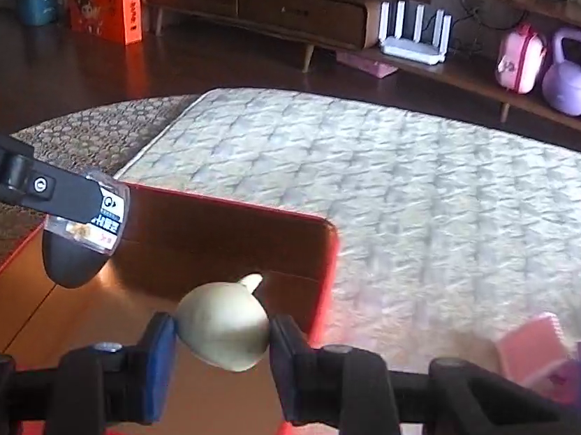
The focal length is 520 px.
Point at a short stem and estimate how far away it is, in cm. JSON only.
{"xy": [225, 318], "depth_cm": 13.2}
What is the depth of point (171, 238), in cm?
37.3
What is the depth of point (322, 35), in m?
1.833
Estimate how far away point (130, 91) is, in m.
1.892
